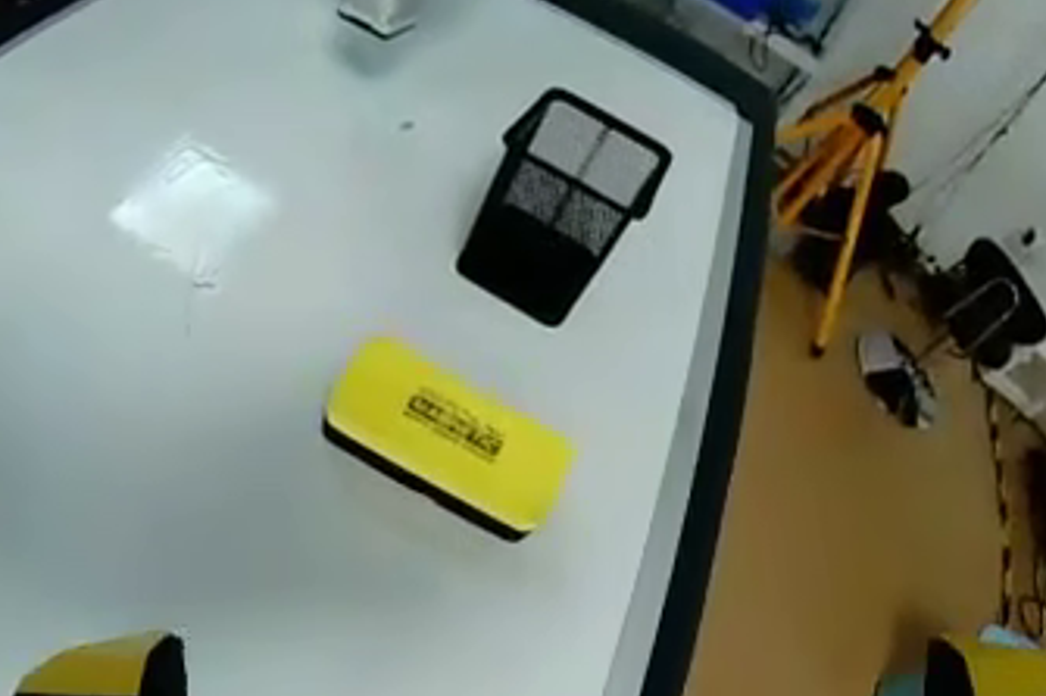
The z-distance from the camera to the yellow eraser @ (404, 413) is 283 millimetres.
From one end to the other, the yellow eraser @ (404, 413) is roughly 109 millimetres.
